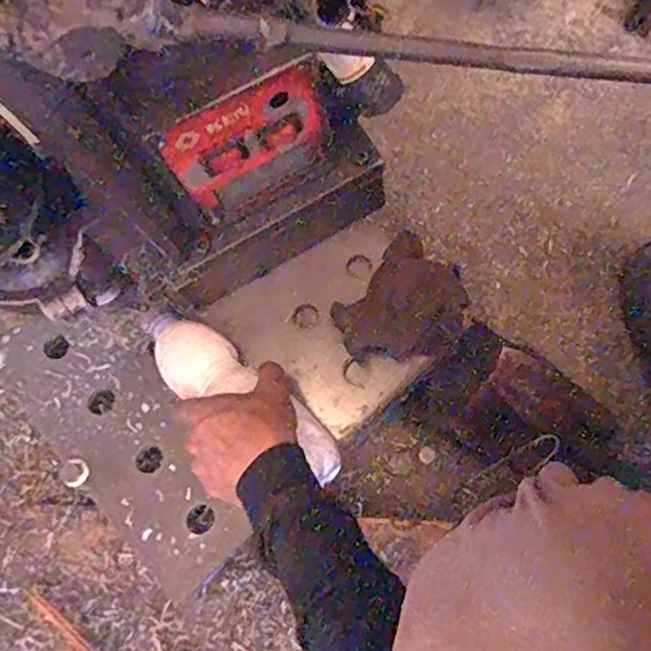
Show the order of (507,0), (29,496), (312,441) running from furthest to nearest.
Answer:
(507,0), (29,496), (312,441)

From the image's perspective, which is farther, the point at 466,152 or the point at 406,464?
the point at 466,152

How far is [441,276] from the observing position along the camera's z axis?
67.0 cm

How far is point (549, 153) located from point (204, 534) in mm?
606

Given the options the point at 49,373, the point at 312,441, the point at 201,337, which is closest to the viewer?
the point at 312,441

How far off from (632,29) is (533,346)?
0.493m

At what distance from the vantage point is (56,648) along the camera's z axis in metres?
0.699

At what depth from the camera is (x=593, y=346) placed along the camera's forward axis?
710 mm

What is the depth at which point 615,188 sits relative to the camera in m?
0.768

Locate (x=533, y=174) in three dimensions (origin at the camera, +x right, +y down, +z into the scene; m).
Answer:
(0.267, -0.194, 0.779)

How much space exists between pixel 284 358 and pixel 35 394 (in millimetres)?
244

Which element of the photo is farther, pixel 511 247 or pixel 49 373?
pixel 511 247

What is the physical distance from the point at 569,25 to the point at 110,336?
71.2 centimetres

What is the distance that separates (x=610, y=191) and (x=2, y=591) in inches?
32.74

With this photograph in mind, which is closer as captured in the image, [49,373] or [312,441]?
[312,441]

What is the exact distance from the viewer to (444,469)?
0.682m

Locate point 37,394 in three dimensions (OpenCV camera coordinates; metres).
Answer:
(-0.277, 0.066, 0.656)

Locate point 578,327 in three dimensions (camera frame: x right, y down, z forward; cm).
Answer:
(30.1, 0.3, 72.0)

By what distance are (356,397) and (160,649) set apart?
1.100 ft

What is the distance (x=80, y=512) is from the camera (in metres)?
0.690

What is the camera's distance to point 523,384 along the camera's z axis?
0.675m

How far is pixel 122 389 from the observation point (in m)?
0.646

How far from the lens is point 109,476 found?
2.055 feet
